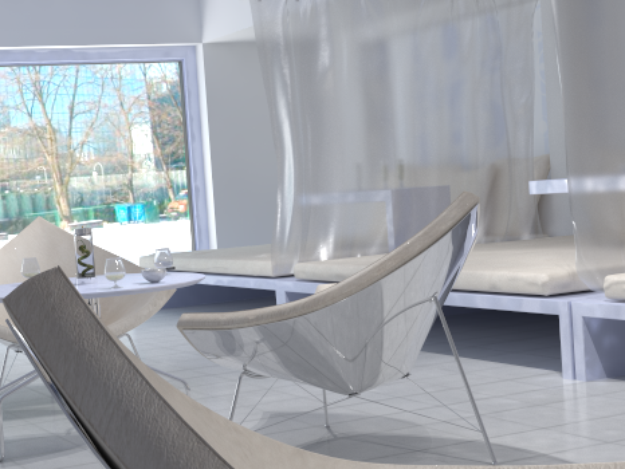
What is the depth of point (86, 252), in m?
3.951
